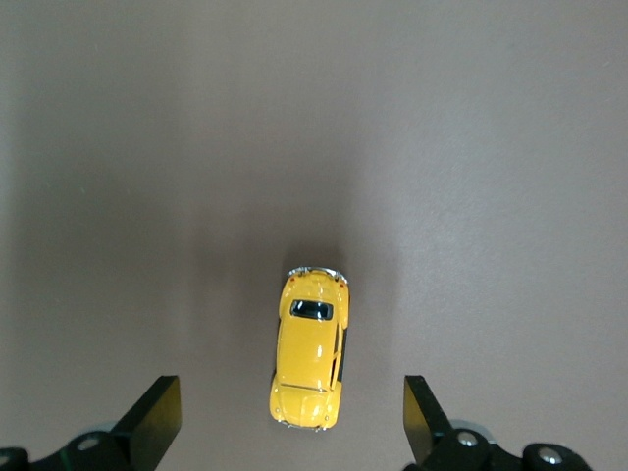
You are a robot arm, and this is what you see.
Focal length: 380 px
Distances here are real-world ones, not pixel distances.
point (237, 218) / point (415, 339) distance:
0.15 metres.
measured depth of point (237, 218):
0.27 metres.
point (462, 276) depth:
0.25 metres.
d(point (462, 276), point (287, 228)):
0.12 metres.
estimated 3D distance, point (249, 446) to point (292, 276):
0.14 metres.
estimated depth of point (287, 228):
0.26 metres.
